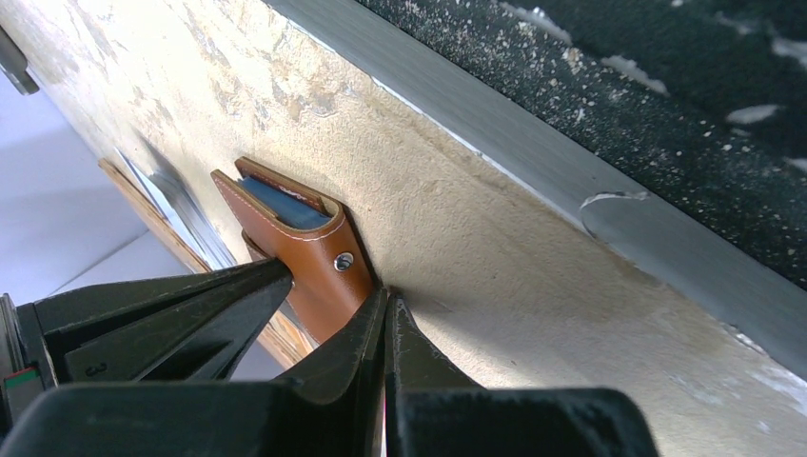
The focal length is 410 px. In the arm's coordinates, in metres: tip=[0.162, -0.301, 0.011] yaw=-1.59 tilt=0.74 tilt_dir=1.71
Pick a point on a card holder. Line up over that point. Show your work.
Card holder: pixel (298, 228)
Going straight down, the gripper lands at: (392, 294)
Gap right in the picture ≈ -0.031 m
Gap up in the picture ≈ 0.022 m
Picture right, in the arm's axes = (cos(yaw), sin(yaw)) = (cos(-1.59), sin(-1.59)) = (-0.019, -1.000)
Picture up, in the arm's axes = (-sin(yaw), cos(yaw)) = (1.000, -0.019)
Move = gap right × picture right + gap up × picture up = -0.031 × (-0.019, -1.000) + 0.022 × (1.000, -0.019) = (0.023, 0.031) m
Target = tip + move = (0.162, -0.301) + (0.023, 0.031) = (0.185, -0.270) m
Distance to move = √(0.023² + 0.031²) = 0.039 m
Already lined up (within 0.02 m)? 0.039 ≥ 0.02, so no
